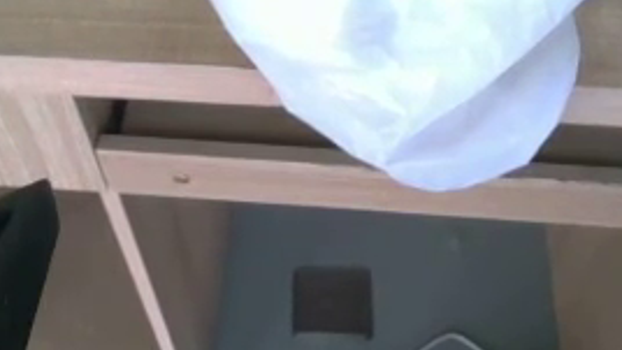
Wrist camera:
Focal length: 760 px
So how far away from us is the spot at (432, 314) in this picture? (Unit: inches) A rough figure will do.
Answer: roughly 43 inches
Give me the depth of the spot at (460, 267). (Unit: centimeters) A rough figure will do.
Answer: roughly 115 centimeters
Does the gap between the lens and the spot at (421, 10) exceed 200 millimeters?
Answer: yes
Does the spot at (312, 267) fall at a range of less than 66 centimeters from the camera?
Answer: no
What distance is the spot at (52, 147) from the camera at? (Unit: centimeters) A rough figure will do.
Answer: roughly 51 centimeters
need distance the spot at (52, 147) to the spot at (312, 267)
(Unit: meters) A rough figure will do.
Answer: roughly 0.68 meters
